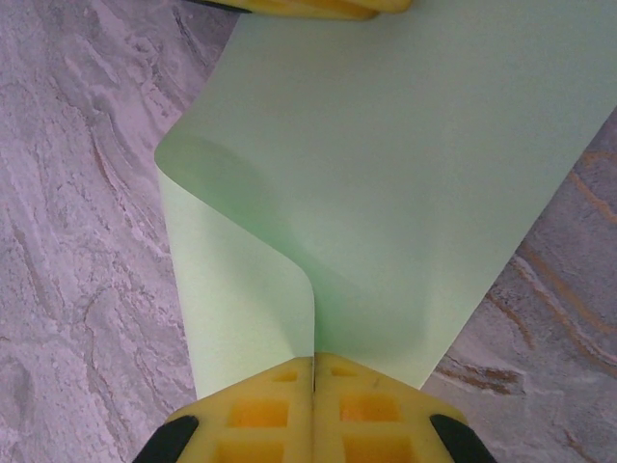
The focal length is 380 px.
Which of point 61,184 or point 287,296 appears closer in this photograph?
point 287,296

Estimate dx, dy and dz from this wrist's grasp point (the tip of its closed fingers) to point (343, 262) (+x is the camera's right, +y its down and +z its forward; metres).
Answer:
(0.008, -0.027, 0.004)

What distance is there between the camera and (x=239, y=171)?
0.112 meters

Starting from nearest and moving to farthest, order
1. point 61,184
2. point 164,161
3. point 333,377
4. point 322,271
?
point 333,377 < point 322,271 < point 164,161 < point 61,184

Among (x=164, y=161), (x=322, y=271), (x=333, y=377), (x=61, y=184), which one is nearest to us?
(x=333, y=377)

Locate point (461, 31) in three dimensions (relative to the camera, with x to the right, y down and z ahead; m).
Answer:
(0.035, -0.046, 0.086)

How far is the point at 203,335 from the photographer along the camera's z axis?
116 mm

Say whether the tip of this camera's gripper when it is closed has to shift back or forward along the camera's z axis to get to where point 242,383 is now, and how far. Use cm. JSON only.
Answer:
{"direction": "back", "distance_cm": 1.7}

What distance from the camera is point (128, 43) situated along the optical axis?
133 mm

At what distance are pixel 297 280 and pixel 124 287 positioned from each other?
2.69 inches

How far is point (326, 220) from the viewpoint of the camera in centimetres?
10.0

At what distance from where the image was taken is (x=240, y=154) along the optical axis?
112 millimetres

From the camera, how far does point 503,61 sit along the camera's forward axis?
0.082 metres

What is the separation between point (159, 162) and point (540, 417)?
127mm

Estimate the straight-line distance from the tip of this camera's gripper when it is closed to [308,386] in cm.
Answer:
2.0

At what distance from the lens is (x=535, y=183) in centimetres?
8.1

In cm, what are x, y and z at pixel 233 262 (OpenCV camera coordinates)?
(-2.3, 0.9, 11.3)

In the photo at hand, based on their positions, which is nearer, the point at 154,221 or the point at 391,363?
the point at 391,363

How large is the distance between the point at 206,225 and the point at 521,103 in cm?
9.0

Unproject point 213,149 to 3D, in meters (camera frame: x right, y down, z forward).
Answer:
(-0.030, -0.026, 0.116)

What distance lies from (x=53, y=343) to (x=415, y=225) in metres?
0.147

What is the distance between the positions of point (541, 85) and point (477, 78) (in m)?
0.013

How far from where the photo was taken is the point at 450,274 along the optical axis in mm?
87

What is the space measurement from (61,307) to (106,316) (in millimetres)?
26

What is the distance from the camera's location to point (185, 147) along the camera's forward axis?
0.397 ft

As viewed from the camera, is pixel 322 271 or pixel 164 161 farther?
pixel 164 161

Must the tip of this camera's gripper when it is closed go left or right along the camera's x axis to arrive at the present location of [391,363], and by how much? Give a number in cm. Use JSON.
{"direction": "right", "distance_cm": 1.9}
